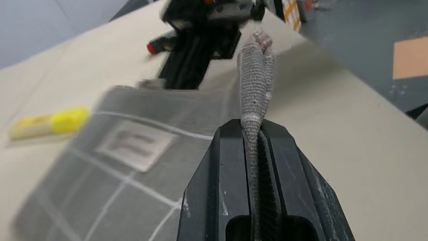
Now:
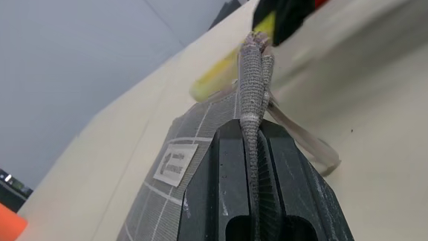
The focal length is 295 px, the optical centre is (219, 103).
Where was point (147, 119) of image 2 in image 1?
[24, 103]
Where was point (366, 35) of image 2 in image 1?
hidden
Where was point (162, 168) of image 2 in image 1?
moved
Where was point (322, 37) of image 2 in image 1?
hidden
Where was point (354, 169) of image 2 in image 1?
hidden
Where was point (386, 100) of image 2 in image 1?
hidden
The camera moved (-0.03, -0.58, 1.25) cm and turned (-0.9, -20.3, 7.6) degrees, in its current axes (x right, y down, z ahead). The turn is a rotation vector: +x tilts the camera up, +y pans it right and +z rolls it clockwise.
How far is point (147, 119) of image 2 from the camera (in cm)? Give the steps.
Same point in image 1: (24, 103)
Lens distortion: small
With the camera's turn undone = (24, 103) rotated by (0.9, 20.3, -7.6) degrees = (151, 114)
Disparity in y = 114 - 119 = -5 px, too small to triangulate
Depth ≈ 51.0 cm
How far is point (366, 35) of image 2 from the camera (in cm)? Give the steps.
Same point in image 1: hidden, so can't triangulate
Depth ≈ 25.9 cm
